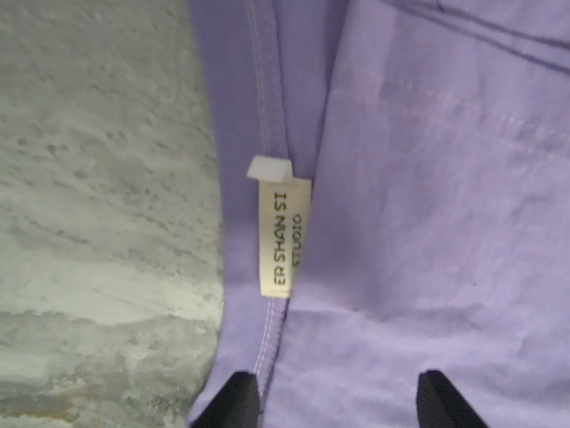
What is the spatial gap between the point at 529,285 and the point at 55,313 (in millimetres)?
165

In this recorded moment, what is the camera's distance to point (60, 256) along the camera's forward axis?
12.5 cm

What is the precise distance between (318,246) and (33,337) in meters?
0.11

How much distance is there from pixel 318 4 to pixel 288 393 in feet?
0.41

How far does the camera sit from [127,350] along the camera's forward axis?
0.14 metres

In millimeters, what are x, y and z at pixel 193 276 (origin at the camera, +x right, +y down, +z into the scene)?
(-31, 20, 122)

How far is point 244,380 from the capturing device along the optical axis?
0.293 ft

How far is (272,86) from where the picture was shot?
0.10 m

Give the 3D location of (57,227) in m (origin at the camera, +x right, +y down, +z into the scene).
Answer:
(-0.073, 0.004, 0.121)

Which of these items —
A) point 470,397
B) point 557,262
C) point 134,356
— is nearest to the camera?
point 557,262

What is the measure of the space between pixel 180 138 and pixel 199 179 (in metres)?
0.01

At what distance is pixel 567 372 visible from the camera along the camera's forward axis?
10.2 cm

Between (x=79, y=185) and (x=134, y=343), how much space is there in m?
0.06

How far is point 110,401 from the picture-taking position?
0.14m

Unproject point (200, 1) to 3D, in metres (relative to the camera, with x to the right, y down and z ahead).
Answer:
(-0.022, -0.054, 0.092)

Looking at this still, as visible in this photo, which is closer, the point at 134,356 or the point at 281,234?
the point at 281,234

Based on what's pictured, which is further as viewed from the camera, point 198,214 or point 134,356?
point 134,356

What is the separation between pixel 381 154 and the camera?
3.67 inches

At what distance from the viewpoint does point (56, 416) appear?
0.15 metres

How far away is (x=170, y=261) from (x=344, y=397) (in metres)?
0.08

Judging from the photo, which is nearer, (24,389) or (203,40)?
(203,40)

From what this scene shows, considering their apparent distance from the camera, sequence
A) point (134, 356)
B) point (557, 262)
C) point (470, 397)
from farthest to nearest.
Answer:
point (134, 356), point (470, 397), point (557, 262)

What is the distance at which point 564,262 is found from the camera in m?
0.09
